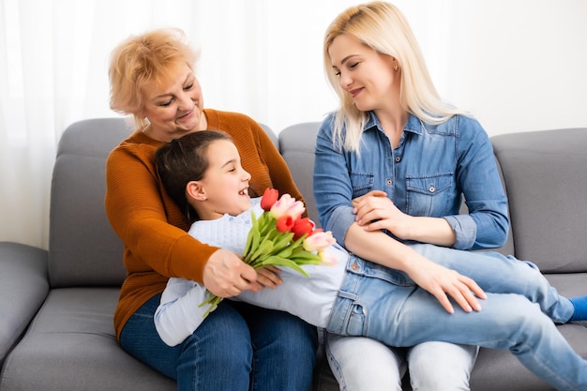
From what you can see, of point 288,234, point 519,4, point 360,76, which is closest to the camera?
point 288,234

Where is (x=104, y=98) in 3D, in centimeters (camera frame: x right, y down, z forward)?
(-75, -39, 285)

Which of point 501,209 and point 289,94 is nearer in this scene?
point 501,209

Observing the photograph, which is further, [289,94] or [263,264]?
[289,94]

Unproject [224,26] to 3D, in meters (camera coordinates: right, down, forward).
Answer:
(-0.27, -0.67, 2.83)

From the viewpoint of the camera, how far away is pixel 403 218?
191 centimetres

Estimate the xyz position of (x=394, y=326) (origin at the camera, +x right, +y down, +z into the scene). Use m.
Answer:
(0.25, 0.32, 1.74)

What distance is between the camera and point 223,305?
1.86 m

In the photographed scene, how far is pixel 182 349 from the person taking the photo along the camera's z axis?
1.79m

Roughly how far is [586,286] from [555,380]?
0.73 metres

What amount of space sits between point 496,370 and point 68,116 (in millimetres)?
1880

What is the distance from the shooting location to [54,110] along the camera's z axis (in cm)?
280

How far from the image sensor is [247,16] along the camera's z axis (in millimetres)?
2848

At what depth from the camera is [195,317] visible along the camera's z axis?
176cm

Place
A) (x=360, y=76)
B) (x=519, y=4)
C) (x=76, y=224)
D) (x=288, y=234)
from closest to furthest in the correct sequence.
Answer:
(x=288, y=234) < (x=360, y=76) < (x=76, y=224) < (x=519, y=4)

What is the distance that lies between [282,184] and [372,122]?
1.18 feet

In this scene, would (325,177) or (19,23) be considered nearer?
(325,177)

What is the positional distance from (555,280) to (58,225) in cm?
173

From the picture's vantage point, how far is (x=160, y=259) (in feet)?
5.91

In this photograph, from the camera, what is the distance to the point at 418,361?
5.57ft

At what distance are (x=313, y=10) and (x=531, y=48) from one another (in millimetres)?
948

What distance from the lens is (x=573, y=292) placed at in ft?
7.57

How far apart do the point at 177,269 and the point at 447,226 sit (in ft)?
2.39
